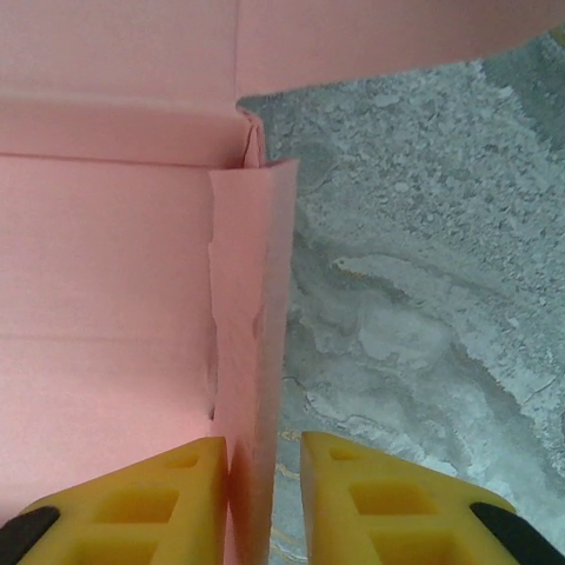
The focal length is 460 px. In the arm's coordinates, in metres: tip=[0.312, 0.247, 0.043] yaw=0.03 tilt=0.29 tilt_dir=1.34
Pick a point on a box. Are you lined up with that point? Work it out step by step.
Box: at (87, 208)
Going straight down, the gripper lands at: (265, 457)
Error right in the picture ≈ -0.038 m
Error up in the picture ≈ 0.050 m
Picture right, in the arm's axes = (cos(yaw), sin(yaw)) = (cos(0.03), sin(0.03)) = (1.000, 0.030)
Picture up, in the arm's axes = (-sin(yaw), cos(yaw)) = (-0.030, 1.000)
Move = error right × picture right + error up × picture up = -0.038 × (1.000, 0.030) + 0.050 × (-0.030, 1.000) = (-0.040, 0.049) m
New position = tip + move = (0.312, 0.247) + (-0.040, 0.049) = (0.272, 0.296) m
Distance to move = √((-0.040)² + 0.049²) = 0.063 m
Lined up (within 0.02 m)? 0.063 ≥ 0.02, so no
